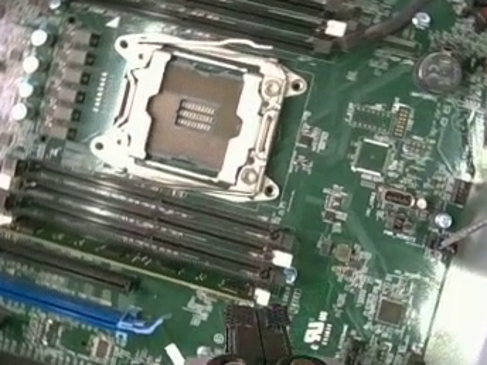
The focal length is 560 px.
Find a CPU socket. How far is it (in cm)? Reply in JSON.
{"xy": [200, 106], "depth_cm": 29.3}
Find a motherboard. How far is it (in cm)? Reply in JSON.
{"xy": [162, 143], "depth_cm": 29.6}
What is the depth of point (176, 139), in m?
0.29
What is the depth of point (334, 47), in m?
0.27
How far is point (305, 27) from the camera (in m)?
0.28
